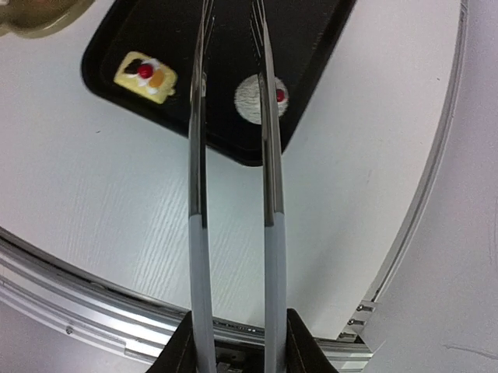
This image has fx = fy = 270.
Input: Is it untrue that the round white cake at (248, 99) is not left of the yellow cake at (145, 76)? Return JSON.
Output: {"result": "no"}
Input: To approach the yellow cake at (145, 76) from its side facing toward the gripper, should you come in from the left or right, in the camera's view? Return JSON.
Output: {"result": "right"}
